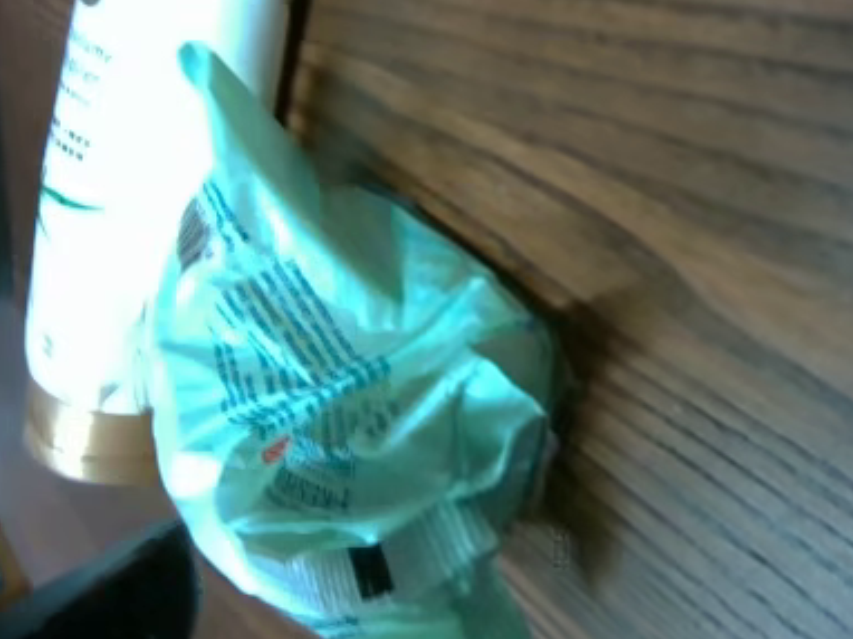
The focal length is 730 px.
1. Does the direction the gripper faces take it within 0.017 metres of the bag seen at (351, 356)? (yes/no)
no
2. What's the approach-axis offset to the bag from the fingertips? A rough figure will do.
0.03 metres
